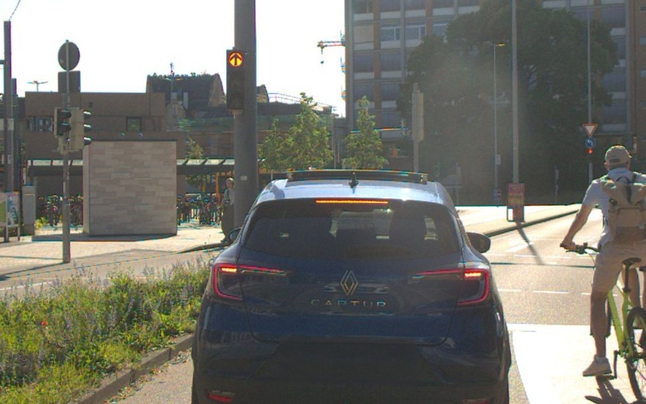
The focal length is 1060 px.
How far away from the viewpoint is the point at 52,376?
728 centimetres

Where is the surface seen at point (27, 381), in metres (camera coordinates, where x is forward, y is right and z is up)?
(7.45, -2.09, -1.21)

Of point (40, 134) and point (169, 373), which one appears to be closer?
point (169, 373)

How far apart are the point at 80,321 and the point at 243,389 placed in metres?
4.03

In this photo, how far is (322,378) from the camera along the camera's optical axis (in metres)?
5.52

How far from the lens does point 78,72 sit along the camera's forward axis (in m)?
22.9

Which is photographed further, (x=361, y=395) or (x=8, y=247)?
(x=8, y=247)

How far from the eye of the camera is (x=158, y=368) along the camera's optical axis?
864 cm

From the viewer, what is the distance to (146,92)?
70.5m

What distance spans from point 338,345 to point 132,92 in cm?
6602

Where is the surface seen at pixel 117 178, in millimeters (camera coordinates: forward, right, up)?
(32631, -6349, 697)

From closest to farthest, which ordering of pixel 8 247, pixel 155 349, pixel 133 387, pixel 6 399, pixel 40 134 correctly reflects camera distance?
pixel 6 399, pixel 133 387, pixel 155 349, pixel 8 247, pixel 40 134

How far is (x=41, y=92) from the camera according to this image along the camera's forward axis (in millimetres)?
68535

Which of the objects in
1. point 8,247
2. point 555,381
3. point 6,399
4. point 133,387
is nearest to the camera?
point 6,399

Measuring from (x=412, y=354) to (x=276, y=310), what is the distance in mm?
741

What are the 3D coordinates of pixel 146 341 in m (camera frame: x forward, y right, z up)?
(9.21, -1.54, -1.16)

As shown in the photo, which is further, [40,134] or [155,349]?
[40,134]

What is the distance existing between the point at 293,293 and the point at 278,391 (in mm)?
488

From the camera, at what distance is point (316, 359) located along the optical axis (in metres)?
5.59

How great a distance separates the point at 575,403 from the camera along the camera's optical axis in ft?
25.1

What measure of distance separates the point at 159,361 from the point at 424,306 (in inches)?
151

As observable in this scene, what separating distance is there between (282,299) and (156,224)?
91.3ft

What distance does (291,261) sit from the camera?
5.64m
